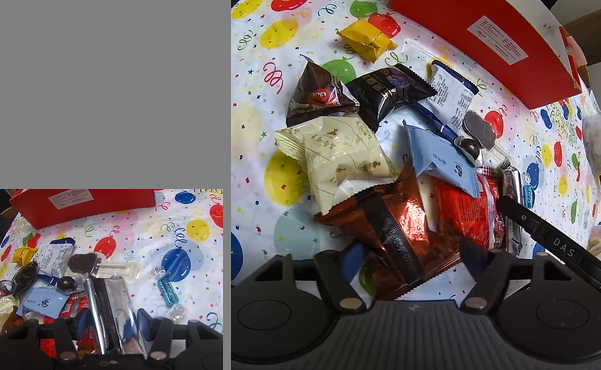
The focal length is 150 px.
> I want to know how far the open red cardboard box at pixel (92, 195) is from the long silver foil bar wrapper at pixel (110, 306). Roughly is fine.
7 inches.
> At what distance from the camera does the open red cardboard box at pixel (92, 195) appear? Roughly is fine.
9 inches.
> Depth order question: does the blue twist-wrapped candy at pixel (167, 292) come after the point at (126, 280) going away from the camera? Reply YES or NO.
NO.
> Where along the depth axis is the long silver foil bar wrapper at pixel (110, 306), counting from the camera? Roughly is fine.
6 inches.
> Give me the range from the camera to the point at (23, 205). Roughly is fine.
10 inches.
> Need the farther of the point at (11, 246) and the point at (114, 218) from the camera.
The point at (11, 246).
> is the point at (157, 311) closer than 9.7 inches to the camera
Reply YES or NO.
YES.
